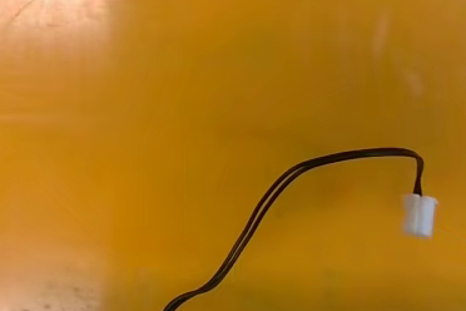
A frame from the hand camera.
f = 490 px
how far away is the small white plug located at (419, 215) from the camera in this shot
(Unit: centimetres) About 12.0 centimetres
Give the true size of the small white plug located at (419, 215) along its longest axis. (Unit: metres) About 0.010 metres
